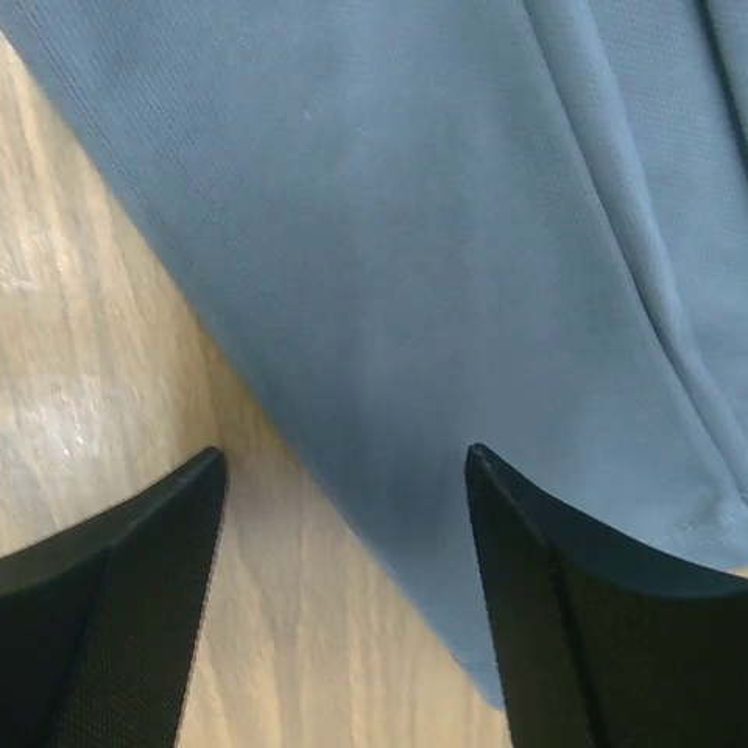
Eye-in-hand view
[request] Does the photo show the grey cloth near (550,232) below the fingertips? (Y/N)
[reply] N
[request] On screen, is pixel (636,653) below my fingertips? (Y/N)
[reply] Y
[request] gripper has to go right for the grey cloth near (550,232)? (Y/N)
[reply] Y
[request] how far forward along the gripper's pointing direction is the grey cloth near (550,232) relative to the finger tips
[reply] approximately 4 centimeters
